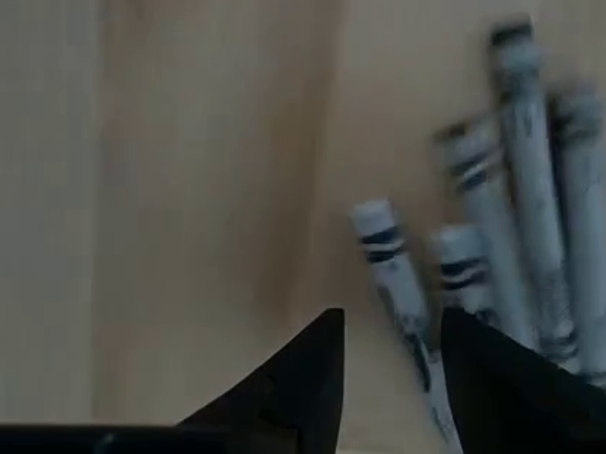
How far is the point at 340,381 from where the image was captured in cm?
8.4

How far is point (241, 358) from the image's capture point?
0.12m

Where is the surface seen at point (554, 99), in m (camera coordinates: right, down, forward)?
(0.054, -0.027, 0.097)

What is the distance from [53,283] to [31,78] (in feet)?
0.15

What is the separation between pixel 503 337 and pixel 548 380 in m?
0.02

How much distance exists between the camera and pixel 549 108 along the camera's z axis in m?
0.10

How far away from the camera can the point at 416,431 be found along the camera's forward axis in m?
0.12

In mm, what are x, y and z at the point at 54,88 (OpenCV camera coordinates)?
(-54, -30, 110)

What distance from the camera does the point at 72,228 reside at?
116 mm

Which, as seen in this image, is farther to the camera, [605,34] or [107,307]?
[107,307]

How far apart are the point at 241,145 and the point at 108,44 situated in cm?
3.5

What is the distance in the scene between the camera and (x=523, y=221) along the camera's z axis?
10.0cm

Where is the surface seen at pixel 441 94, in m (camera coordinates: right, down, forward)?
(0.030, -0.029, 0.102)

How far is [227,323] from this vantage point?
0.12m

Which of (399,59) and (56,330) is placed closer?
(399,59)

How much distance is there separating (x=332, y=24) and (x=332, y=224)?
43 mm

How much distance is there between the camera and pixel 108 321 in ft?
0.39

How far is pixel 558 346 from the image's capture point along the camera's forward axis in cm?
10.4

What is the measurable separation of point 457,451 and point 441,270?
0.165 feet

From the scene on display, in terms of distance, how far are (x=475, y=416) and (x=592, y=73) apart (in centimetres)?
7.7

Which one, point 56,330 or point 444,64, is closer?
point 444,64
